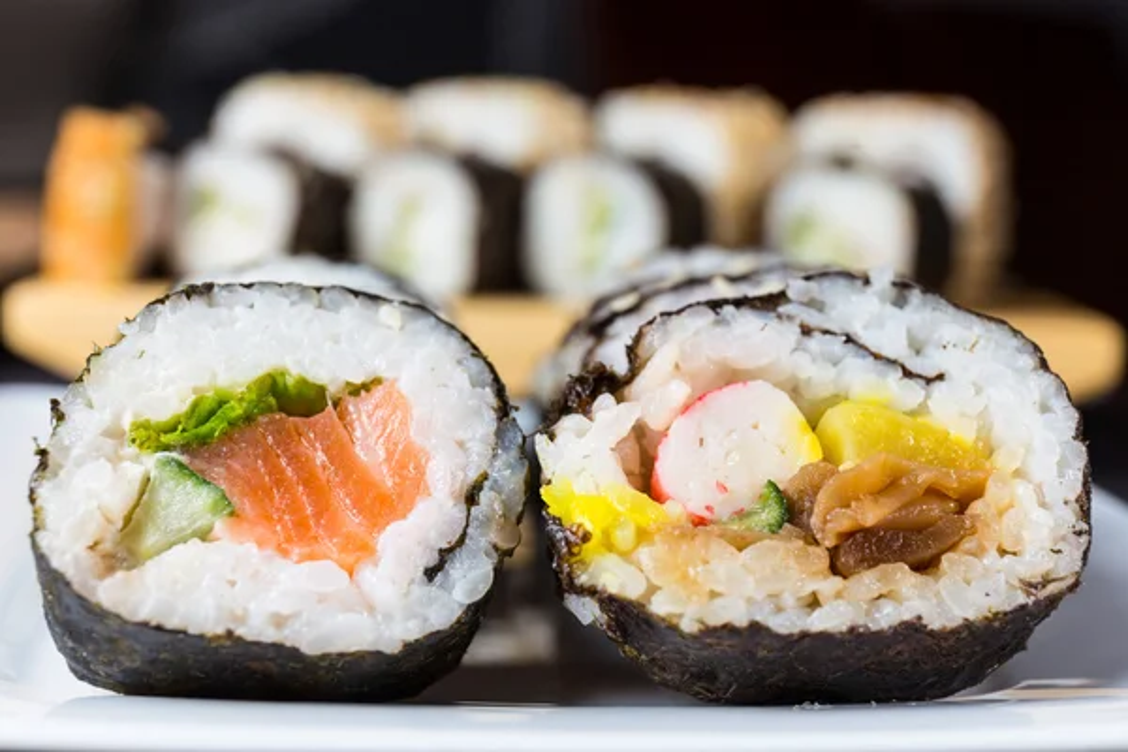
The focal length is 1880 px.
camera depth of the brown pickled vegetable at (884, 510) - 7.2 inches
the salmon slice at (318, 478) camera distance - 7.4 inches
the sushi roll at (818, 493) z distance from camera - 7.3 inches
point (266, 568) z-depth - 7.2 inches
